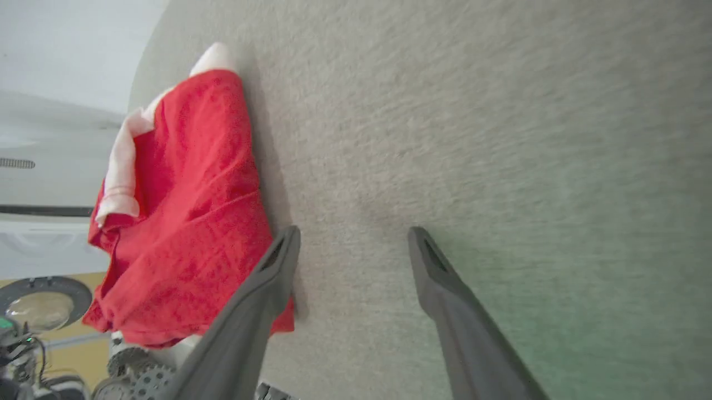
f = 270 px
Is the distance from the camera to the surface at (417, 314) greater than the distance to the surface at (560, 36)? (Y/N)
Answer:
Y
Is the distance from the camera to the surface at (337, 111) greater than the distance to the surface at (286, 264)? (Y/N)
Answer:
Y
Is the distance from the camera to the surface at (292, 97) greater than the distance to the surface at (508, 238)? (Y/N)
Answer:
Y
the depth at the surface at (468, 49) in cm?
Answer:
8.6 centimeters
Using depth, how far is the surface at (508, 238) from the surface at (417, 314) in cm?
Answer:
4.4 centimeters
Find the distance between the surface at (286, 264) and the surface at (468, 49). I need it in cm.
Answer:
9.0 centimeters
